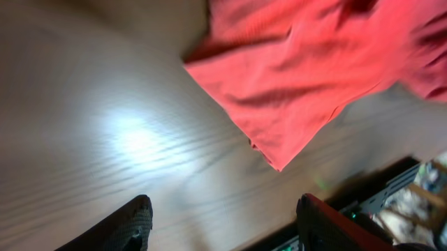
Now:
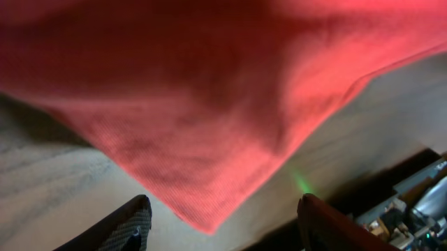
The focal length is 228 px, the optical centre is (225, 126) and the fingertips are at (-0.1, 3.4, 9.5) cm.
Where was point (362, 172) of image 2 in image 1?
[360, 169]
